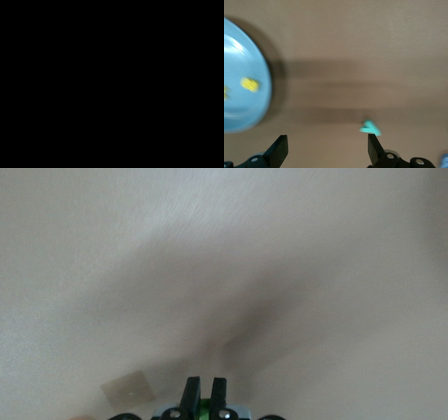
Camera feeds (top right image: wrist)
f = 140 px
Operator: Sideways adjustment for the blue plate @ 238,112 (cm)?
Robot: left by 17.5 cm
Operator: How far must the jaws travel forward to reach the level of the blue plate @ 238,112 (cm)?
Robot: about 8.9 cm
